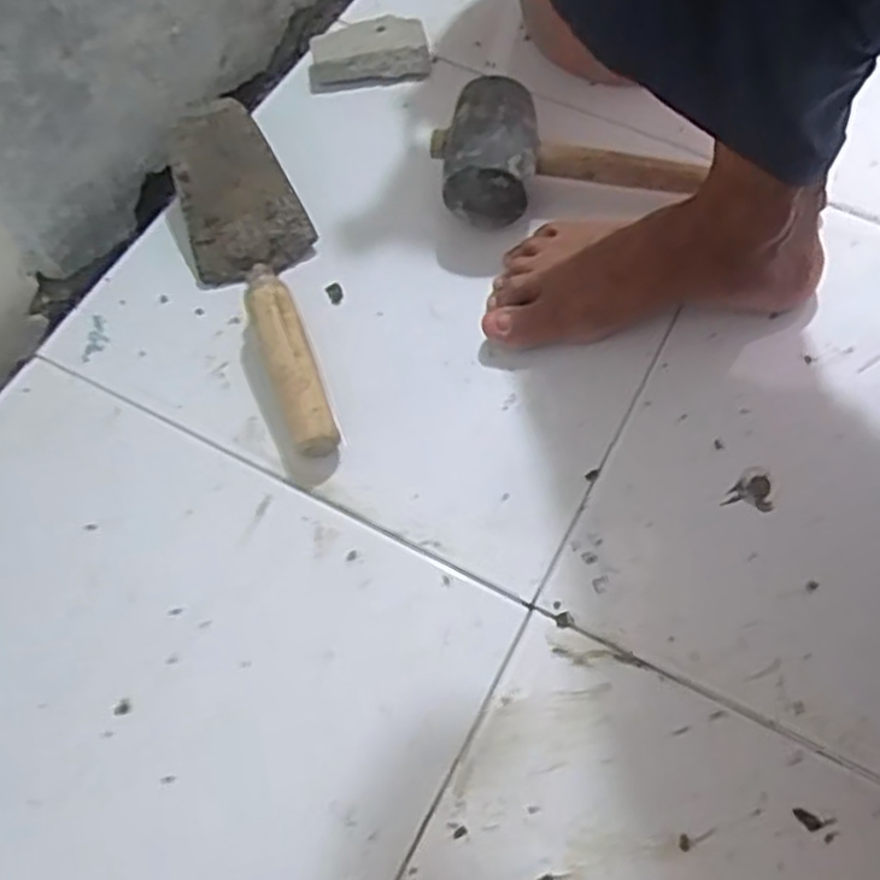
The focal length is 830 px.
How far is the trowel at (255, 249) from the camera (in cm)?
60.8
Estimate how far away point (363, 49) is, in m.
0.72
